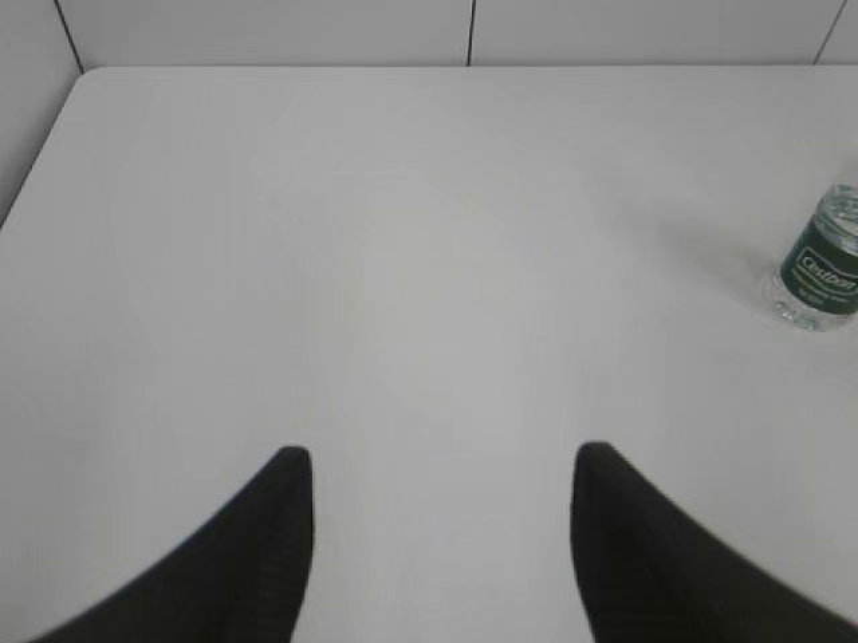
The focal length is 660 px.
On which side, left or right, of the fingers is the bottle?
1: left 2: right
Answer: 2
Work out how far the bottle is from the camera's viewpoint.
1: 28 cm 2: 43 cm
Answer: 2
